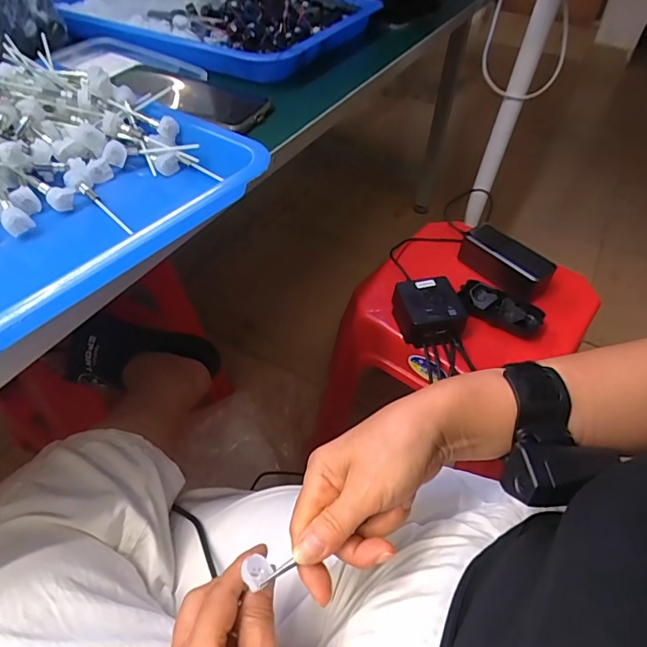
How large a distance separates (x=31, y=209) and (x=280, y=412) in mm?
645

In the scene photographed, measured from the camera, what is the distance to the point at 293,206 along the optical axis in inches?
57.80

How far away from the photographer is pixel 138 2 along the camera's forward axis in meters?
0.548

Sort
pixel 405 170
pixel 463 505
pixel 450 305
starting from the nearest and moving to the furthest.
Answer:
pixel 463 505 < pixel 450 305 < pixel 405 170

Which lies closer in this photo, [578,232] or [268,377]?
[268,377]

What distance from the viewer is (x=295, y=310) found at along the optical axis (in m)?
1.183

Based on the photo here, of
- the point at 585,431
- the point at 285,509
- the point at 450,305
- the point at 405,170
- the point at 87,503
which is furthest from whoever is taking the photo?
the point at 405,170

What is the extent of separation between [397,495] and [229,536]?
0.189 meters

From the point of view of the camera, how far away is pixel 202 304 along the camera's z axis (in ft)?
3.762

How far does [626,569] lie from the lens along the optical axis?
195mm

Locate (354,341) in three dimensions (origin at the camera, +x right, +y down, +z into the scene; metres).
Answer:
(0.045, 0.027, 0.671)

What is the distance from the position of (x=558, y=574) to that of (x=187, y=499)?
1.173ft

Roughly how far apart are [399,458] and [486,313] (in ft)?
1.265

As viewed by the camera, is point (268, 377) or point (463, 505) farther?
point (268, 377)

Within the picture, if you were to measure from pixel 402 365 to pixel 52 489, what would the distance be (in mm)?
425

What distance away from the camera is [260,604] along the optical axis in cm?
27.1

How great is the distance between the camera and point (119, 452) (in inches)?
15.65

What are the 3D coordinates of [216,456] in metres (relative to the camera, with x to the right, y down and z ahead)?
(-0.199, 0.246, 0.850)

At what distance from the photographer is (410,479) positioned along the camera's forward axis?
27.8 cm

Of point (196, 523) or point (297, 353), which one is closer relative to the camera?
point (196, 523)

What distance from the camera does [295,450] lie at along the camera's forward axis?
3.044 ft

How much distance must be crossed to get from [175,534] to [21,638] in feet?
0.506

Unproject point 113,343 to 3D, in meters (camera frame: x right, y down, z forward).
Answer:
(-0.283, 0.027, 0.619)
